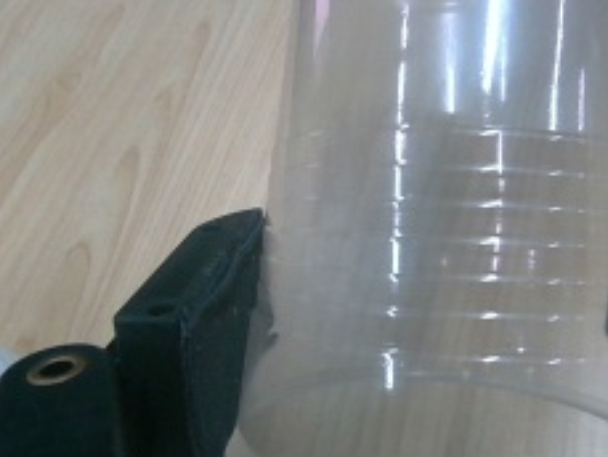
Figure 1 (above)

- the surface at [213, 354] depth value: 0.08 m
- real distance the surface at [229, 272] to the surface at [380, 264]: 0.02 m
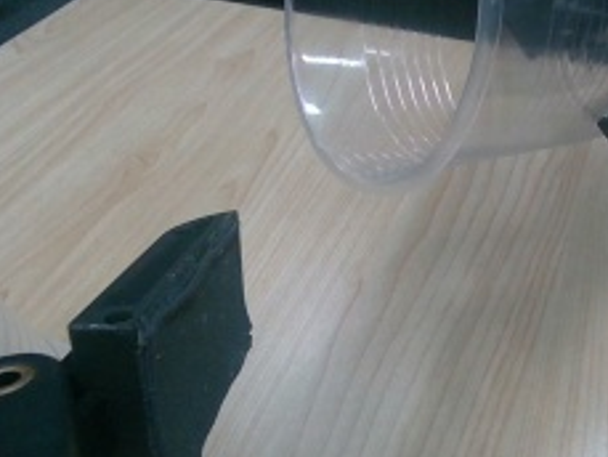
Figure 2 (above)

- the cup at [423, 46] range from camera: 0.14 m
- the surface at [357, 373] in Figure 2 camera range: 0.24 m
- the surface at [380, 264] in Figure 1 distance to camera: 0.09 m
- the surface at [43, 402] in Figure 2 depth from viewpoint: 0.07 m
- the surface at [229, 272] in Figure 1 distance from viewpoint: 0.09 m
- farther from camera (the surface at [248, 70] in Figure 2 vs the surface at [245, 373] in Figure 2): The surface at [248, 70] in Figure 2
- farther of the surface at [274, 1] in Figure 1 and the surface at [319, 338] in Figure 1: The surface at [274, 1] in Figure 1
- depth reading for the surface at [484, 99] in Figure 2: 0.09 m
